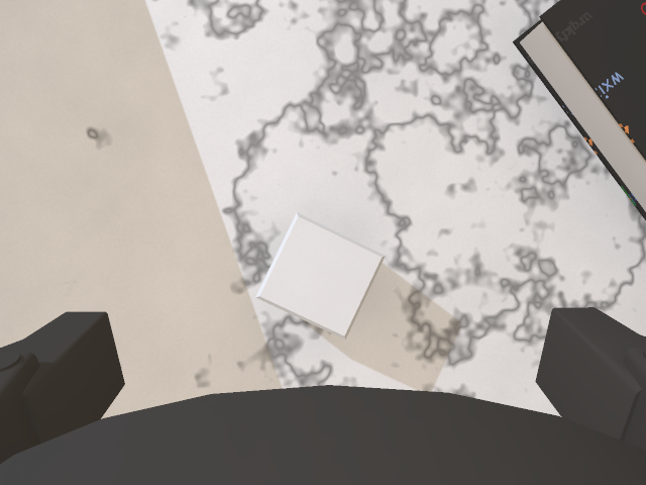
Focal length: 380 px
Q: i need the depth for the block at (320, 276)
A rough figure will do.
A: About 123 millimetres from the camera.
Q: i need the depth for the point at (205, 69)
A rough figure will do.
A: About 146 millimetres from the camera.
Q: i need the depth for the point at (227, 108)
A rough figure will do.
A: About 146 millimetres from the camera.
